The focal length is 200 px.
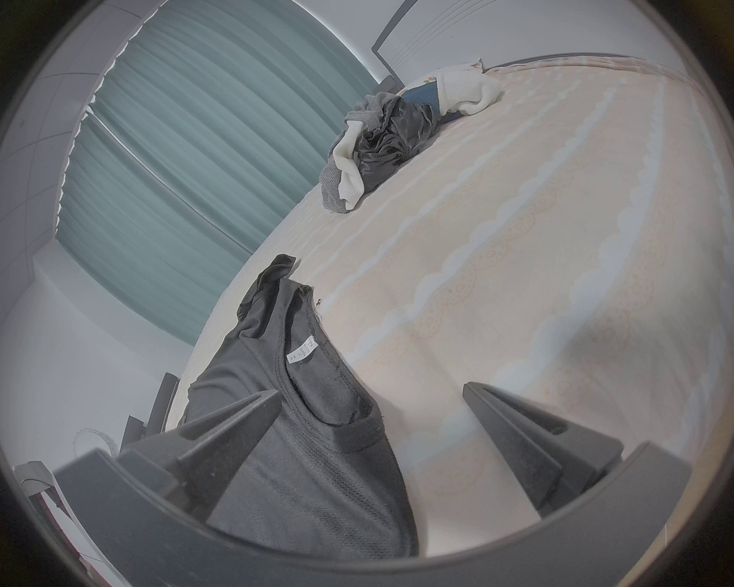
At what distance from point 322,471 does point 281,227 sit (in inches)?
41.07

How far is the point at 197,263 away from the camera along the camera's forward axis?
1.50 m

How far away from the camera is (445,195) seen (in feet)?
0.56

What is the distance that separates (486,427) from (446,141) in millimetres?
357

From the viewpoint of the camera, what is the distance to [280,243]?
2.140ft

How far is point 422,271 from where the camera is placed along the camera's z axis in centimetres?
14.0

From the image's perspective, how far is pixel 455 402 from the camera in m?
0.08

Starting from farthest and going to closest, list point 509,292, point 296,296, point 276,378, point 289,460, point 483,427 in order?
1. point 296,296
2. point 276,378
3. point 289,460
4. point 509,292
5. point 483,427

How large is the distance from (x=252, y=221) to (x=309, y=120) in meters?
0.90

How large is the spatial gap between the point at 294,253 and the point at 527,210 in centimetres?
39.4

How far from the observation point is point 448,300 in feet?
0.37

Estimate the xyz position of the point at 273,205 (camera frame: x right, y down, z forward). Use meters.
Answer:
(-0.752, -0.705, 1.422)

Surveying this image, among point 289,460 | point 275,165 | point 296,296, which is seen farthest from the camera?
point 275,165

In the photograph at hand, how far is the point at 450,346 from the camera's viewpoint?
3.76 inches

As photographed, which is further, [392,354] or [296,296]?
[296,296]

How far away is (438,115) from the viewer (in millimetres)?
283

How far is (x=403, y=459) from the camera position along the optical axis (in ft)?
0.25

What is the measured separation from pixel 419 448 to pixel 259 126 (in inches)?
70.50

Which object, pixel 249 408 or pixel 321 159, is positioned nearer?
pixel 249 408

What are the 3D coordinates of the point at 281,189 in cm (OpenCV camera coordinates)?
(-67.0, -81.1, 136.8)

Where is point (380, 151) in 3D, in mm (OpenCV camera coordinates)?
(22, -228, 276)

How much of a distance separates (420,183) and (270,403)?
25.9 centimetres

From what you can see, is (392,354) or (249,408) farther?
(392,354)
